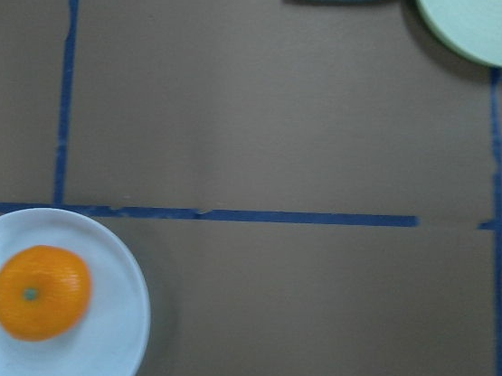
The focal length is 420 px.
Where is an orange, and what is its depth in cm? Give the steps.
Position in the image: (42, 286)
Opposite edges: (21, 251), (62, 332)
Size in pixels = sqrt((62 - 21)**2 + (332 - 251)**2) = 91 px
Actual size ~ 7.1 cm
Distance from the camera = focal length * actual size / size in pixels = 420 * 7.1 / 91 = 32.8 cm
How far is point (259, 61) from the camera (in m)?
0.394
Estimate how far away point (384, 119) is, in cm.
38.7
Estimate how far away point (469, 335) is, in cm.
36.5
